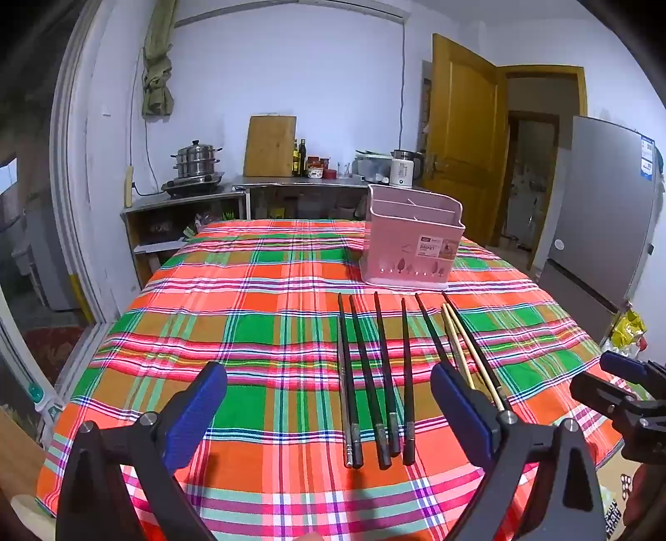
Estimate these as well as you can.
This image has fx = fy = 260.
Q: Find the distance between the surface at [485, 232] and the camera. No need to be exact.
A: ~76 inches
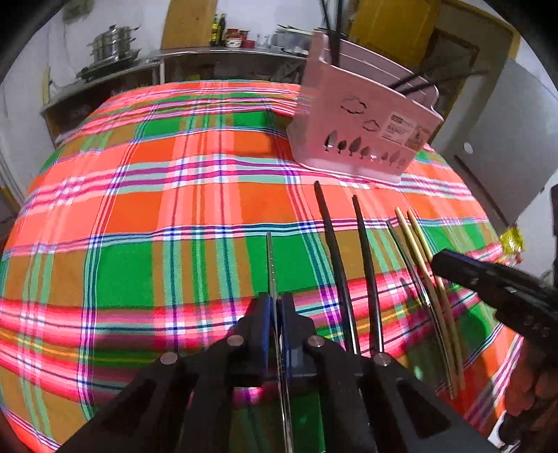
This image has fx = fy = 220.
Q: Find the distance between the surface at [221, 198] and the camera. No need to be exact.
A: ~6 inches
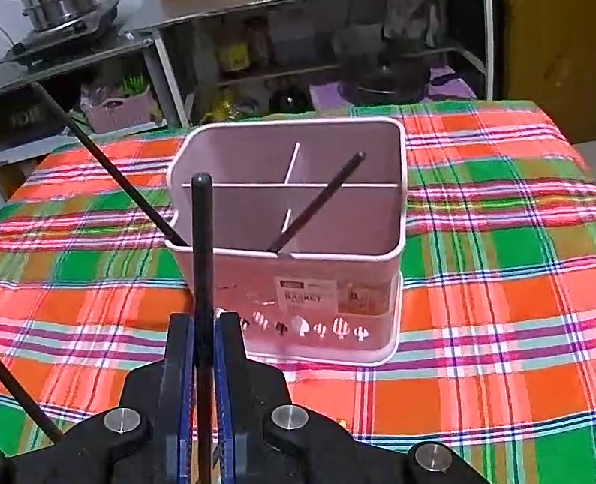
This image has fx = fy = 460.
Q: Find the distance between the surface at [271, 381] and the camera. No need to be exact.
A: ~4 inches
